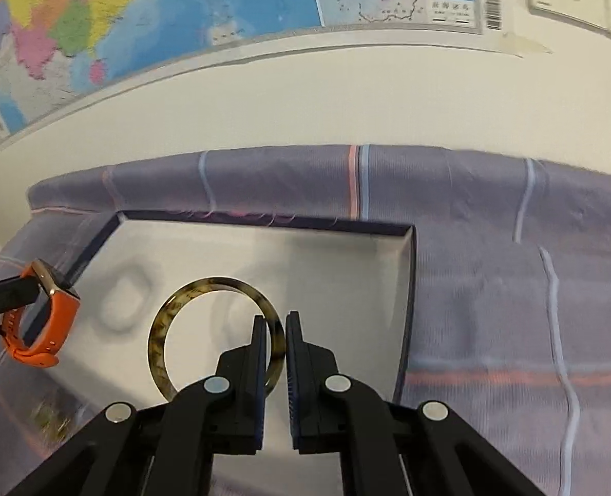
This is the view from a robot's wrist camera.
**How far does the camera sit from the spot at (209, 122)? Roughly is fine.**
Approximately 0.31 metres.

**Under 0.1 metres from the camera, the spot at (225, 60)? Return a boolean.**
False

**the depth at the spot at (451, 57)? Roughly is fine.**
Approximately 0.21 metres.

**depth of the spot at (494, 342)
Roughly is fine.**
Approximately 0.17 metres.

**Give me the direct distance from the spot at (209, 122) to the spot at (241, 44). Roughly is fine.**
Approximately 0.10 metres.

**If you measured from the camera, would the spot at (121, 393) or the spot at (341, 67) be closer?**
The spot at (121, 393).

